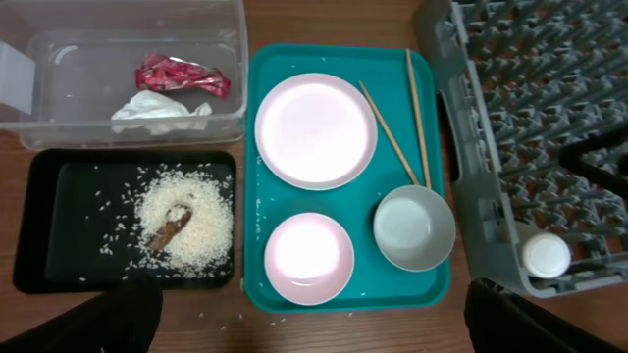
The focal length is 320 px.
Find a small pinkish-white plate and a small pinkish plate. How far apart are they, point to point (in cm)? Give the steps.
Small pinkish-white plate: at (315, 119), depth ≈ 50.2 cm
Small pinkish plate: at (308, 256), depth ≈ 46.5 cm
Difference across the image ≈ 20.7 cm
Depth difference = 50.2 - 46.5 = 3.7 cm
Total distance = sqrt(difference across the image^2 + depth difference^2) = sqrt(20.7^2 + 3.7^2) = 21.0 cm
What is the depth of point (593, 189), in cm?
51.4
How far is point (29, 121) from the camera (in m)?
0.43
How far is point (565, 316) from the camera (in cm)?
49.6
